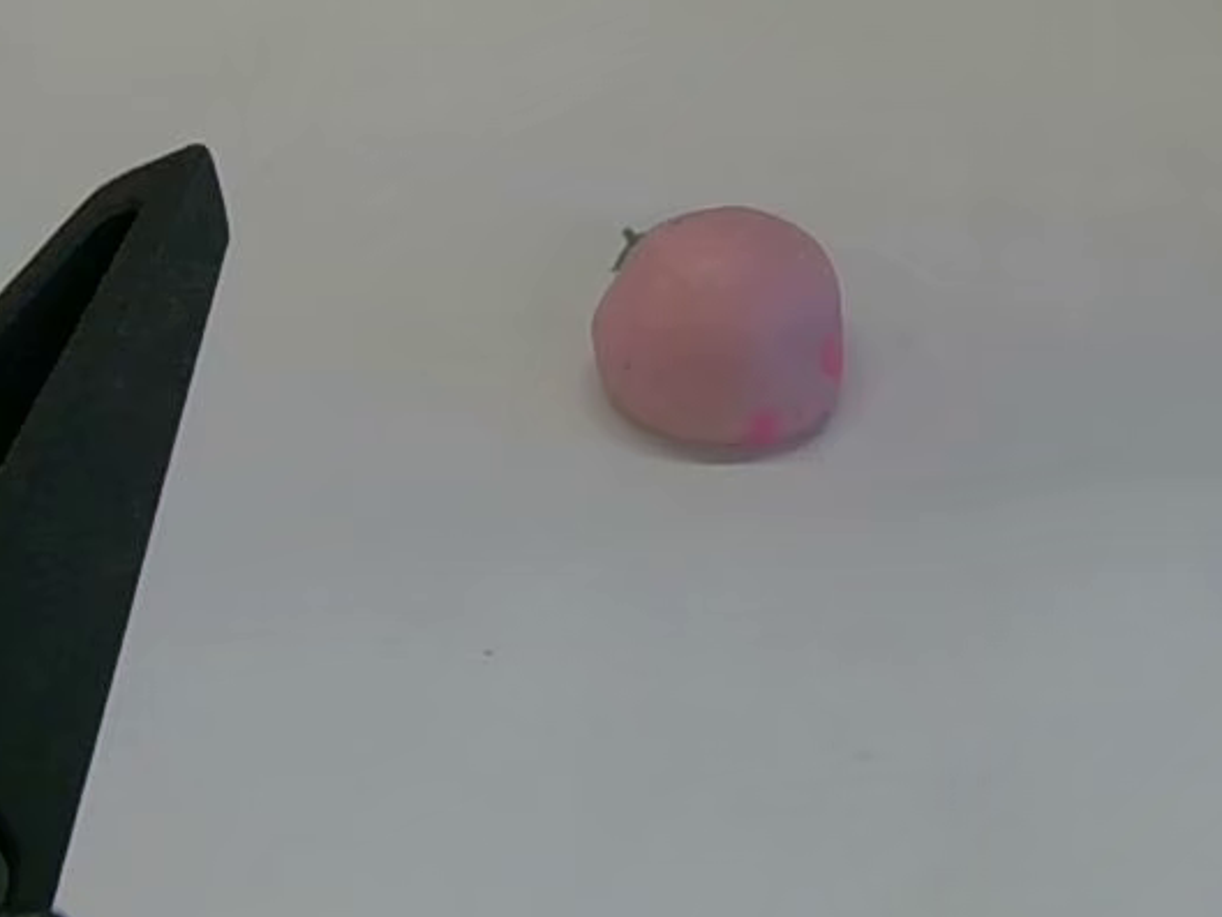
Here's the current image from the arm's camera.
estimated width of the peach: 0.06 m.
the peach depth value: 0.34 m.
